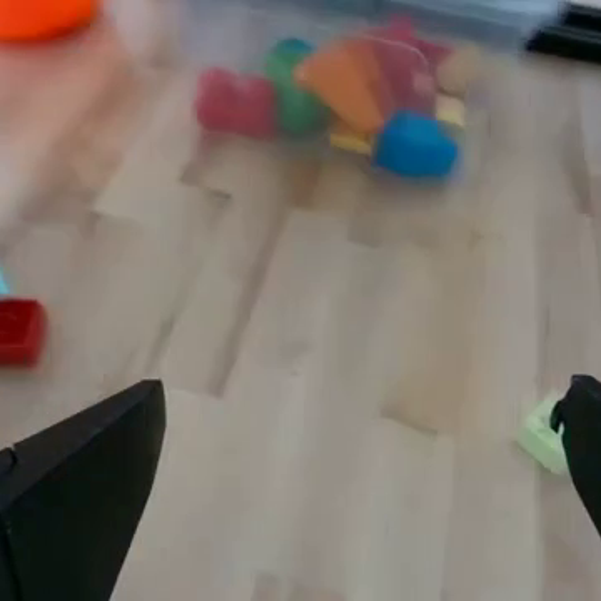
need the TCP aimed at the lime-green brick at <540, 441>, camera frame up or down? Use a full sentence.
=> For pointing at the lime-green brick at <540, 441>, the required shift in the wrist image is down.
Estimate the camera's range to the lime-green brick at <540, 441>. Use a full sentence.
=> The camera is separated from the lime-green brick at <540, 441> by 11.5in.
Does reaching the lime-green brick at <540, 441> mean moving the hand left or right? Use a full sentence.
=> To line up with the lime-green brick at <540, 441>, the gripper must shift right.
